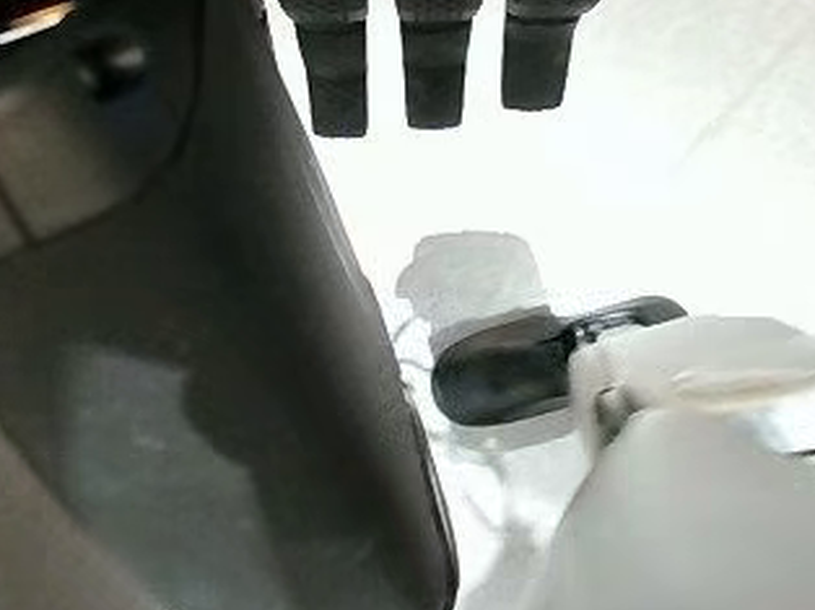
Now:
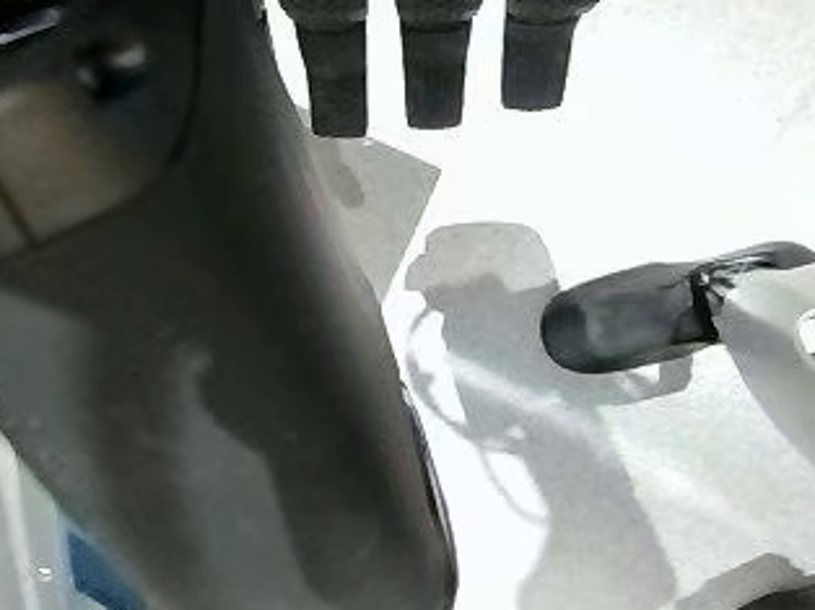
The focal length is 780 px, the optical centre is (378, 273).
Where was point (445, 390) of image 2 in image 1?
hidden
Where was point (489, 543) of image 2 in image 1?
hidden
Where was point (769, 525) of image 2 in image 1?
hidden
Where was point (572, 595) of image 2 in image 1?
out of view
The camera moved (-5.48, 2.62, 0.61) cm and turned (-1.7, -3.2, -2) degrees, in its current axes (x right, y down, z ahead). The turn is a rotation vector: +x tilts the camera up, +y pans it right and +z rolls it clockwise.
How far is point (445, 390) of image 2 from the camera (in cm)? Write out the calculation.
In image 1: hidden, so can't triangulate
Estimated depth ~ 65.6 cm
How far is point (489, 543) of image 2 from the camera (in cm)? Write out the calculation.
In image 1: hidden, so can't triangulate
Estimated depth ~ 64.5 cm
